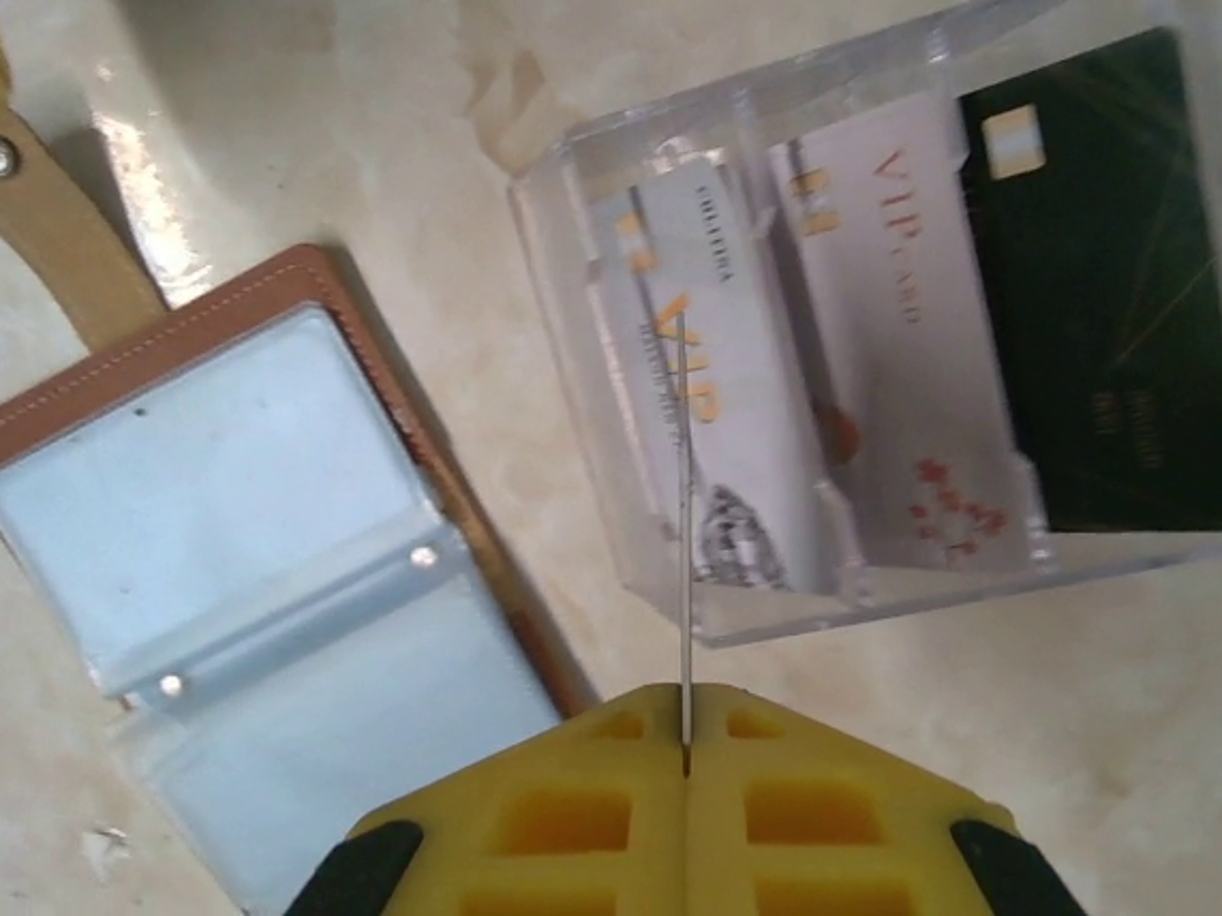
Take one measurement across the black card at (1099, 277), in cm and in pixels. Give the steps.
True size ≈ 8.5 cm
Edge pixels: (1061, 62), (1144, 532)
Size in the image = sqrt((1144 - 1061)^2 + (532 - 62)^2) = 477 px
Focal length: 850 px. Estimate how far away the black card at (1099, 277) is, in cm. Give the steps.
Depth = focal length * true size / size in the image = 850 * 8.5 / 477 = 15.1 cm
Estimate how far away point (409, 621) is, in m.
0.199
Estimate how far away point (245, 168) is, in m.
0.194
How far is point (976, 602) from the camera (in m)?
0.215
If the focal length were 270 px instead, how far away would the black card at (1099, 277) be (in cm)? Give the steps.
Depth = focal length * true size / size in the image = 270 * 8.5 / 477 = 4.8 cm
